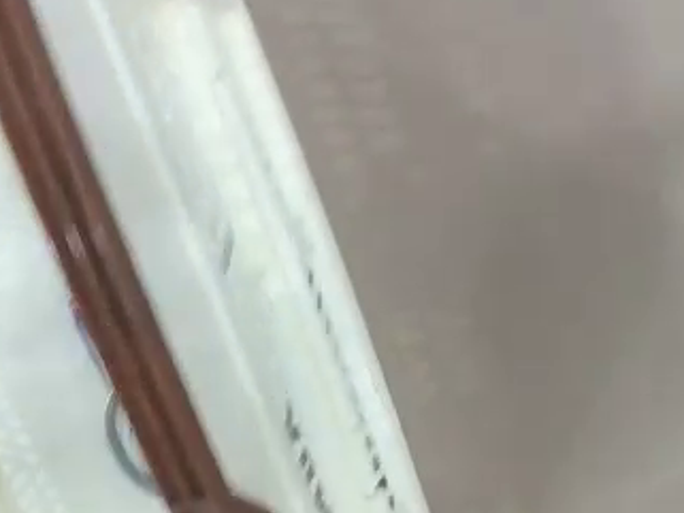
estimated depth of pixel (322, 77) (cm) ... 33.0
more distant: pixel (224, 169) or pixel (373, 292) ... pixel (373, 292)
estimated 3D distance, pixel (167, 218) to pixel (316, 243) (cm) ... 15.9
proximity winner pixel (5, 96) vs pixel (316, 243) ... pixel (5, 96)
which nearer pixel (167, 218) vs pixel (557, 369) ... pixel (167, 218)
